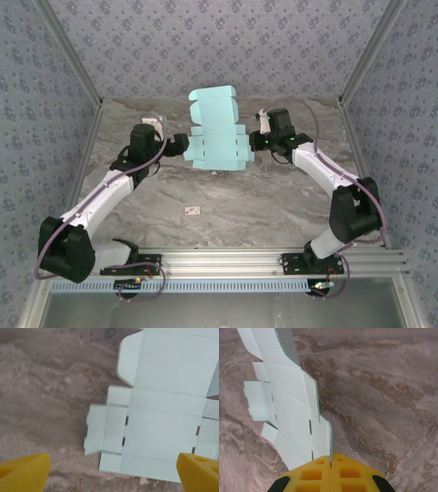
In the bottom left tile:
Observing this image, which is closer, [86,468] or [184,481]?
[184,481]

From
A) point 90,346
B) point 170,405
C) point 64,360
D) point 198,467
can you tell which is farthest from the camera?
point 90,346

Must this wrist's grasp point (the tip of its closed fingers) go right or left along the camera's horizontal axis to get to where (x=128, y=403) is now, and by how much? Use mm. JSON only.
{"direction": "right", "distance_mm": 31}

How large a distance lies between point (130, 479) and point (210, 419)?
196 mm

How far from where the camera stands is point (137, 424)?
0.852ft

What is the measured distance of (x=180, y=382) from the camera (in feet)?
0.81

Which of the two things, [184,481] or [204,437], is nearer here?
[184,481]

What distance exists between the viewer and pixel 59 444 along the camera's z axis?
25.8 centimetres

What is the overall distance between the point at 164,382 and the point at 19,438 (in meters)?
0.28

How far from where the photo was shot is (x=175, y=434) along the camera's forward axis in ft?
0.85

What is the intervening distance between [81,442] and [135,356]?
0.20m

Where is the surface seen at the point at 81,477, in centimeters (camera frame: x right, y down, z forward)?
(-5.5, 12.4, 24.5)

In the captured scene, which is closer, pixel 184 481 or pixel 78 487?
pixel 184 481

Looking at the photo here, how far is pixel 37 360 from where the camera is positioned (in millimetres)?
328

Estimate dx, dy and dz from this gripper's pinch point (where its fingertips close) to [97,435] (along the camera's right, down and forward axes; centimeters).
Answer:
(-2.7, 1.4, 16.7)

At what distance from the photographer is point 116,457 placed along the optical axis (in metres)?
0.27

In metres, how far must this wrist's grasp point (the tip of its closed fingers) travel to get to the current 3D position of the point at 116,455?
0.18

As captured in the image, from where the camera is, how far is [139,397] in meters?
0.25

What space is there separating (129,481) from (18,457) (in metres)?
0.21

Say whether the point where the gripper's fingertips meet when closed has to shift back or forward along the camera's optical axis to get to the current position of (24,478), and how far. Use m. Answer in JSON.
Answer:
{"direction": "back", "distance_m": 0.024}

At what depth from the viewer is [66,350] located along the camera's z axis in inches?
14.90

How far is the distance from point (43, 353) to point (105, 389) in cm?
18.4

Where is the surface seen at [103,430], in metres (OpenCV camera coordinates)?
(-0.015, 0.040, 0.260)

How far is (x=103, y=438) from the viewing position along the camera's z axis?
10.37 inches

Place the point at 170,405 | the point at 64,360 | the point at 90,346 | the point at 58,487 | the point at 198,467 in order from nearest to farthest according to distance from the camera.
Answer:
the point at 198,467
the point at 58,487
the point at 170,405
the point at 64,360
the point at 90,346

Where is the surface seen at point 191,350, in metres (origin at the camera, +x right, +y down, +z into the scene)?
(0.142, -0.106, 0.234)

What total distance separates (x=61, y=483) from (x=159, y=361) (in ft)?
0.90
